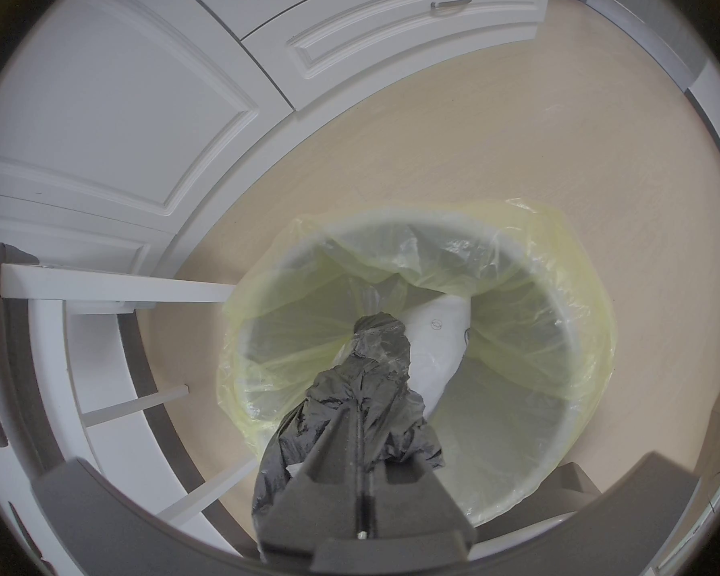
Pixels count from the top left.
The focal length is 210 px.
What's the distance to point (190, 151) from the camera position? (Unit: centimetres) From where the picture was taken, point (190, 151) is about 27.9 centimetres away.
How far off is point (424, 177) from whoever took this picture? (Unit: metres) Relative to the camera, point (424, 177) sits at a depth of 0.344 metres.
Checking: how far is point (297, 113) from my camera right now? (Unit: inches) From where the picture was taken, point (297, 113) is about 13.5 inches away.
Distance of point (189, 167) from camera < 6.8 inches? no
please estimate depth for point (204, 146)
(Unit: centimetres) The camera sees point (204, 146) at a depth of 29.0 centimetres.
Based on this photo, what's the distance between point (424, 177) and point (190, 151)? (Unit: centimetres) Point (424, 177) and point (190, 151) sit about 43.9 centimetres from each other.
